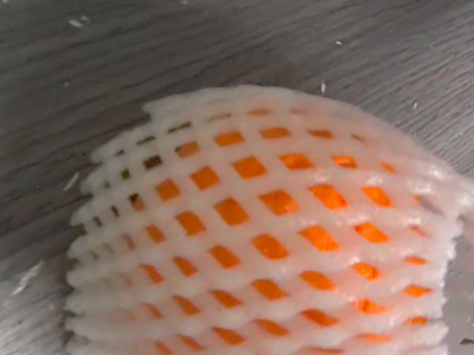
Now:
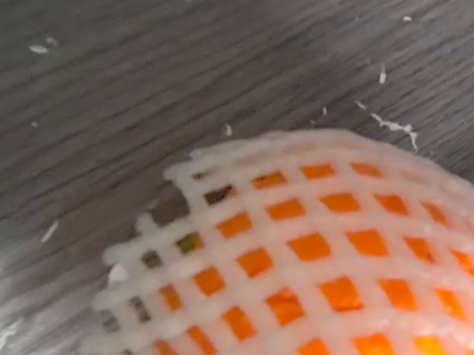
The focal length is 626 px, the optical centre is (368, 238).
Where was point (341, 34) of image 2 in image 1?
[292, 47]
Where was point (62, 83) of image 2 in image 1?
[90, 54]
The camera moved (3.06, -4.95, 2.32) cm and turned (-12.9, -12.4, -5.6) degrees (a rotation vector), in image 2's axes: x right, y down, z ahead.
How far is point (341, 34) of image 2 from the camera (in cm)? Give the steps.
Match in image 1: (292, 47)
Lens distortion: small, but non-square pixels can throw off triangulation
Depth ≈ 15.0 cm
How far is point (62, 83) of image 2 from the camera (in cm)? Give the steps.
Match in image 1: (90, 54)
Lens distortion: small, but non-square pixels can throw off triangulation
Depth ≈ 11.8 cm
